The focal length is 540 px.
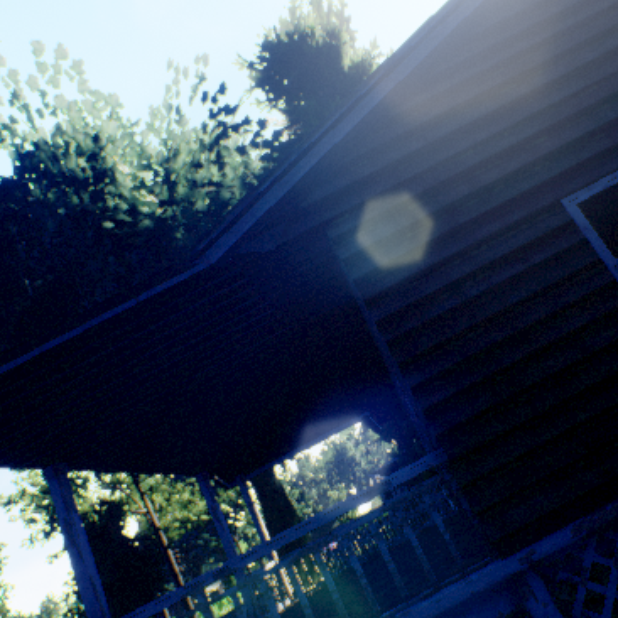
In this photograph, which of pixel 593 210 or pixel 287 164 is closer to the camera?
pixel 287 164

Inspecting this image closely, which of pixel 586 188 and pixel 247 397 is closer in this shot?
pixel 586 188

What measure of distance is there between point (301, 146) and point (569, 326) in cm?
290

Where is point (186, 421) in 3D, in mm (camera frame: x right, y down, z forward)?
(-1919, 1812, 8896)

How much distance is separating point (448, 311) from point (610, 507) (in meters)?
2.07

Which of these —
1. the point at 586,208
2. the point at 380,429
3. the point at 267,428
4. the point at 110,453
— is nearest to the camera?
the point at 586,208

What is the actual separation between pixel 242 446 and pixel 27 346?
767 centimetres

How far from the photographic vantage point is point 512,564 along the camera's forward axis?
397 cm

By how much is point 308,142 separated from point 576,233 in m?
2.60

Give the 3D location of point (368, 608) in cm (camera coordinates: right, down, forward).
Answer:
(68, 336, 589)

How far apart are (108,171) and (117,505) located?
1547 centimetres

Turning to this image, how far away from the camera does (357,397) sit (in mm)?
12973

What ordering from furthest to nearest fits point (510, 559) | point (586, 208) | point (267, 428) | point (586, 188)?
point (267, 428) → point (586, 208) → point (586, 188) → point (510, 559)

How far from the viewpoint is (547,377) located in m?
4.44

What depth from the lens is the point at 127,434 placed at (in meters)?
8.25

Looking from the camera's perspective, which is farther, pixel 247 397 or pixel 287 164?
pixel 247 397

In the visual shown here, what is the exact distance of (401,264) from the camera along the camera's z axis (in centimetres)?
507

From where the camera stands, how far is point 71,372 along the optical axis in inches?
231

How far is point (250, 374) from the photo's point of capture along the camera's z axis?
825 cm

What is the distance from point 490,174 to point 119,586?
877 inches

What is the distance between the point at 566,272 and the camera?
4.68 metres

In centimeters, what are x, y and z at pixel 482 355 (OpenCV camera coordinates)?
(154, 41, 463)

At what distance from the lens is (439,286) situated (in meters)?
4.92
